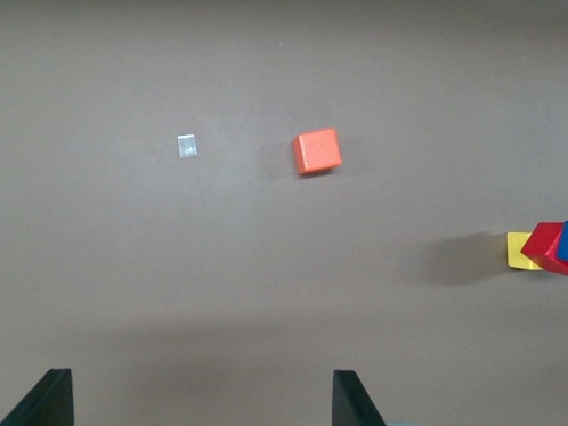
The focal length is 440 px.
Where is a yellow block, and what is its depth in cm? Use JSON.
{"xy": [518, 260], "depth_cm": 61.2}
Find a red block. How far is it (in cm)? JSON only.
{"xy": [541, 247], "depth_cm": 55.4}
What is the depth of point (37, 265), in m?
0.61
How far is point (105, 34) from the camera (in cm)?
61.8
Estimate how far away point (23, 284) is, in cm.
61.0
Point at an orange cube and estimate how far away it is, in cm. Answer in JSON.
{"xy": [317, 146], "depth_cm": 57.7}
